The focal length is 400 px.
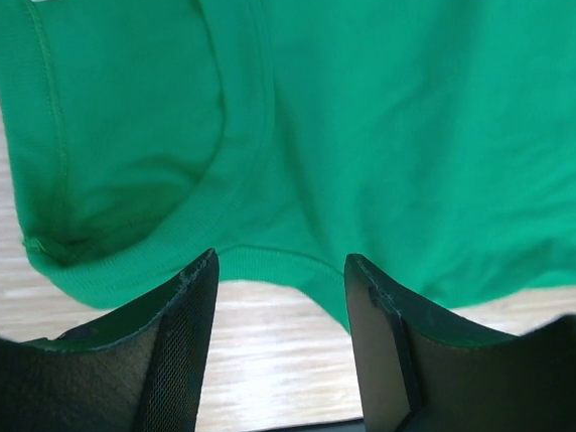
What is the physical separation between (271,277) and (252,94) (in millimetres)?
100

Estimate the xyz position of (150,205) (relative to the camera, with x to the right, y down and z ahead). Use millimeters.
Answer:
(-68, -5, 196)

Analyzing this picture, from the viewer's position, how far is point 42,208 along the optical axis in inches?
7.34

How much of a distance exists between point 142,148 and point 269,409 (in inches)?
7.28

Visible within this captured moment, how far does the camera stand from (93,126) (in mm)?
180

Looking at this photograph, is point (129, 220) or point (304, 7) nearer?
point (304, 7)

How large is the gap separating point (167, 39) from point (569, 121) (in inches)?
8.48

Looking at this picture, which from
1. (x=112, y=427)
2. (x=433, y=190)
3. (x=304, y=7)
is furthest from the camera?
(x=433, y=190)

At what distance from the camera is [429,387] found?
0.212 feet

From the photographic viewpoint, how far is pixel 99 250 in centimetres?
19.6

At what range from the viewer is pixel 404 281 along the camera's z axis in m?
0.236

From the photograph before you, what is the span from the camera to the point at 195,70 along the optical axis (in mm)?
179

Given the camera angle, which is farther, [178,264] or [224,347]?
[224,347]

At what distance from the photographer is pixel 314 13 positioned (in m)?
0.175

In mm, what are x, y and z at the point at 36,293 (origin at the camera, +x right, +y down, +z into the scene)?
(-131, 41, 207)

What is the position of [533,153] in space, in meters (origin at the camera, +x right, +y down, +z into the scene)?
(0.138, -0.035, 0.219)

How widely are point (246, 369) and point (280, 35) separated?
0.191m

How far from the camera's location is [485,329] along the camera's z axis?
0.077 m

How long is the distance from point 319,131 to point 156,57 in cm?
8.2

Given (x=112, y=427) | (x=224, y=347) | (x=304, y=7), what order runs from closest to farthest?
1. (x=112, y=427)
2. (x=304, y=7)
3. (x=224, y=347)

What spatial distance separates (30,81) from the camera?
169 mm

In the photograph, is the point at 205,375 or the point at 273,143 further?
the point at 205,375

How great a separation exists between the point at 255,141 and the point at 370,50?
0.069 m
